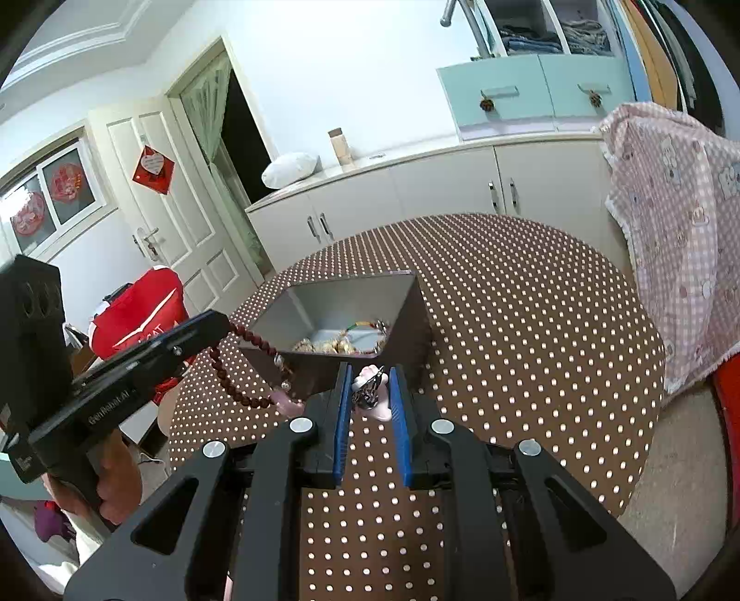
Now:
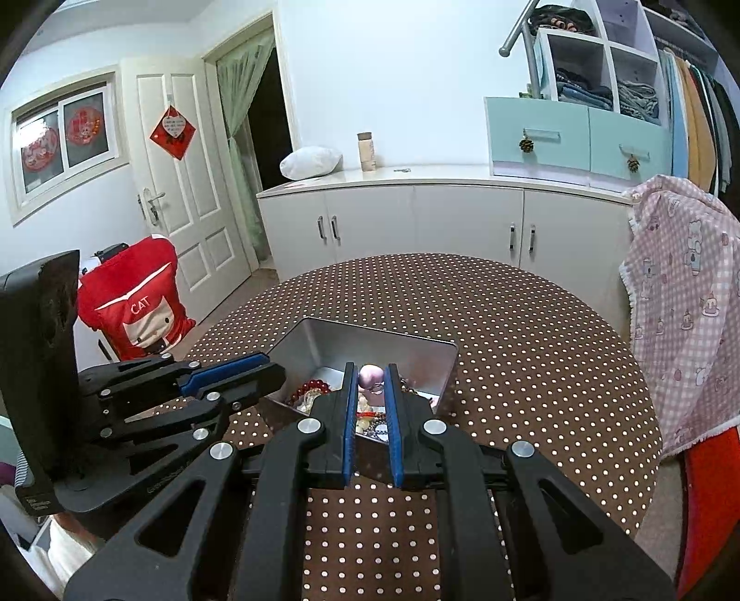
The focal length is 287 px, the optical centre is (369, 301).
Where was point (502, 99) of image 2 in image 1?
[453, 67]
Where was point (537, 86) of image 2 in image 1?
[484, 46]
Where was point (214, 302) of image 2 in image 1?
hidden
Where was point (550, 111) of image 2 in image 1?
[502, 67]
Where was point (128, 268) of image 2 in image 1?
[137, 303]
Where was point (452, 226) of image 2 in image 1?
[434, 197]
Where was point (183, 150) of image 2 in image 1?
[167, 184]
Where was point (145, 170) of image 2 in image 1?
[135, 211]
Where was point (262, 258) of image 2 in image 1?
[266, 271]
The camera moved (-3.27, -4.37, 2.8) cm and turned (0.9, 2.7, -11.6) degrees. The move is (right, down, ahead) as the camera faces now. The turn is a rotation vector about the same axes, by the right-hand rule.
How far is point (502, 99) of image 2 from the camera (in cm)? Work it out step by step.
Same point in image 1: (453, 67)
Lens distortion: too large to triangulate
Estimated depth ~ 69.2 cm
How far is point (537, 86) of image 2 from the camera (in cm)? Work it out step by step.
Same point in image 1: (484, 46)
Lens distortion: too large to triangulate
Estimated depth ~ 65.0 cm
